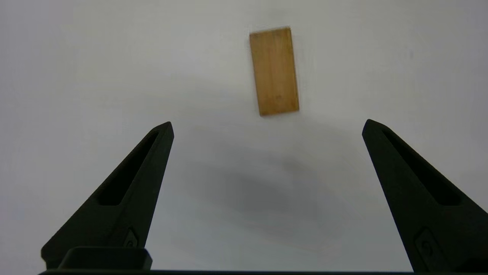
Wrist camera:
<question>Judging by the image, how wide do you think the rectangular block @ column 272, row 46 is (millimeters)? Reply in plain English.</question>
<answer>Measured across, the rectangular block @ column 272, row 46 comes to 33 mm.</answer>
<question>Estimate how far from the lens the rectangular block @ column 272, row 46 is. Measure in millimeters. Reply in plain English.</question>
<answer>The range from the camera to the rectangular block @ column 272, row 46 is 200 mm.</answer>
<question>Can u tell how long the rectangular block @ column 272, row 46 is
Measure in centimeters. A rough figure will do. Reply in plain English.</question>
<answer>Tip to tip, the rectangular block @ column 272, row 46 measures about 7 cm.</answer>
